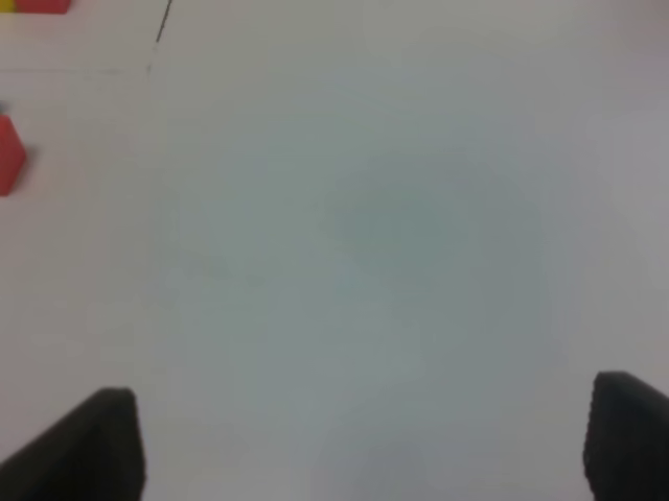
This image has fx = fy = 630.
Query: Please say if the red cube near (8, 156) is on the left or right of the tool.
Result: left
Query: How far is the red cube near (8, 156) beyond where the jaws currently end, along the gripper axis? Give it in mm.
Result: roughly 335 mm
